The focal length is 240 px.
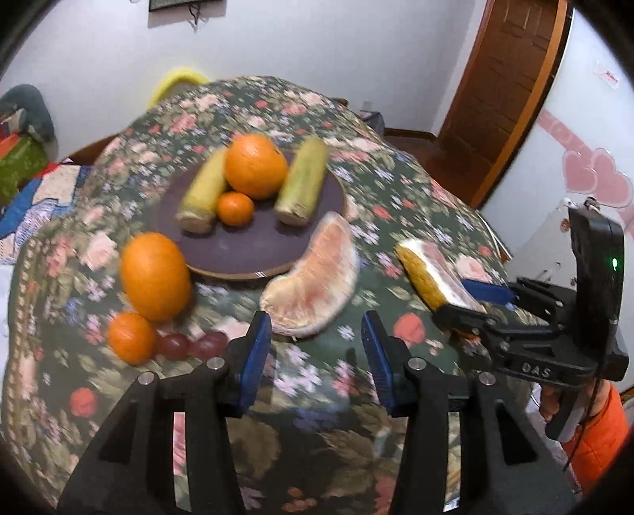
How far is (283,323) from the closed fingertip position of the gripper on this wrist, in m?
0.03

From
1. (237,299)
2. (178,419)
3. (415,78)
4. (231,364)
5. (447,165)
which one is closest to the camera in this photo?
(231,364)

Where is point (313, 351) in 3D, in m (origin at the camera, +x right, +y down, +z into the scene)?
(-0.003, 0.066, 0.157)

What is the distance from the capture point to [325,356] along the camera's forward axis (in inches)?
6.10

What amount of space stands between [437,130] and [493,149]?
2.219 feet

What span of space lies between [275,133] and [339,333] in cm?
41.8

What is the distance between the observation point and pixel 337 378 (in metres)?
0.14

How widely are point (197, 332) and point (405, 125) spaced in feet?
7.44

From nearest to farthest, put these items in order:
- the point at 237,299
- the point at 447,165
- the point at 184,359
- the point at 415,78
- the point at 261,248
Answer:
the point at 184,359
the point at 237,299
the point at 261,248
the point at 415,78
the point at 447,165

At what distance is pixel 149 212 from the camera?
0.686 feet

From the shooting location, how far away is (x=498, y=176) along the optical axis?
99.8cm

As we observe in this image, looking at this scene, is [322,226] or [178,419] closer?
[178,419]

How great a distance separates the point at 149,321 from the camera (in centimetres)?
13.9

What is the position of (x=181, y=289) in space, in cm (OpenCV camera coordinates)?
(-9.2, 2.3, 14.6)

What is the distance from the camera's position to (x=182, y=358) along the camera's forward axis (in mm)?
137

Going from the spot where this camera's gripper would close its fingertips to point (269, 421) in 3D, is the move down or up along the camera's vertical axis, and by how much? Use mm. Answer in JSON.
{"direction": "down", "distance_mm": 66}

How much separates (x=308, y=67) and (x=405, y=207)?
142.3 centimetres

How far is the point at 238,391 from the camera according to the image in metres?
0.06

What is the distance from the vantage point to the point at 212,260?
188 mm

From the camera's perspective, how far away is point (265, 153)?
8.23 inches

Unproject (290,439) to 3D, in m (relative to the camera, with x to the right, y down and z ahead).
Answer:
(-0.016, 0.110, 0.115)

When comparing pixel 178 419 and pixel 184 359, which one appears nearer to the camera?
pixel 178 419

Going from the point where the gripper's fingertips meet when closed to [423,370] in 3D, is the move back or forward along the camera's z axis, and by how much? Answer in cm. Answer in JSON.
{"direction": "back", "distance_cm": 6.0}

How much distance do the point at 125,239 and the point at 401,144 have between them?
6.888 ft

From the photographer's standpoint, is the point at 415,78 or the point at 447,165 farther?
the point at 447,165

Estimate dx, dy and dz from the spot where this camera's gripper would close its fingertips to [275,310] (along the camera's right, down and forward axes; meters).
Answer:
(-0.026, 0.000, 0.019)

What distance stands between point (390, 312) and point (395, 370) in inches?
4.40
